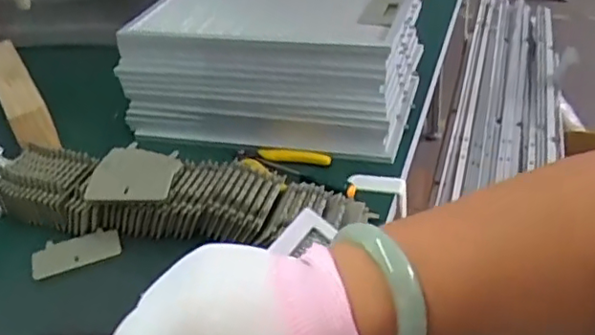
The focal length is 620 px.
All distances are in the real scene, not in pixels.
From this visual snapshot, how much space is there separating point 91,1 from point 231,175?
0.595m

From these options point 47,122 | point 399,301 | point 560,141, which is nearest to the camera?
point 399,301

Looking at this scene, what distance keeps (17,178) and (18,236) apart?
0.204 ft

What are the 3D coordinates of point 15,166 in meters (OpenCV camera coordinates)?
(-0.309, -0.002, 0.680)

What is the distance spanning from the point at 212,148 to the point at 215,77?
0.095 m

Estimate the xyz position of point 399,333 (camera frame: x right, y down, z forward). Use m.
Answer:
(0.047, 0.077, 0.288)

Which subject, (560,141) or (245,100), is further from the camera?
(560,141)

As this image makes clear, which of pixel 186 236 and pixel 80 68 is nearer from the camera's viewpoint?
pixel 186 236

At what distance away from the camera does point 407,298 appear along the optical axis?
0.937 ft

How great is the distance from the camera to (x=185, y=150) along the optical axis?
2.578 feet

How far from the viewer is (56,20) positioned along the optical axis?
1.133 metres

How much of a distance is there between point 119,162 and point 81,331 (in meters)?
0.186

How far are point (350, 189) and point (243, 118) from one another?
0.573ft

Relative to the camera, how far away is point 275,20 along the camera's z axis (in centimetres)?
89.0

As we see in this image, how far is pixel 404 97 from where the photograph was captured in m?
0.750

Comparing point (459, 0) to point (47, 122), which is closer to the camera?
point (47, 122)

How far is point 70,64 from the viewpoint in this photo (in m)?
1.091

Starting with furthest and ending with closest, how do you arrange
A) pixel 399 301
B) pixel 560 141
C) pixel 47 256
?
pixel 560 141, pixel 47 256, pixel 399 301

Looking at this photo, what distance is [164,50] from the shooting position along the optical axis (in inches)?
29.14

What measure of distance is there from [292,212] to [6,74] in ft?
1.628

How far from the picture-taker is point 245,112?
73.6 cm

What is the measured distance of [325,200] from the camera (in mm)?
604

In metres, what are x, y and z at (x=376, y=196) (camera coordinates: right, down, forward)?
(0.084, 0.031, 0.659)
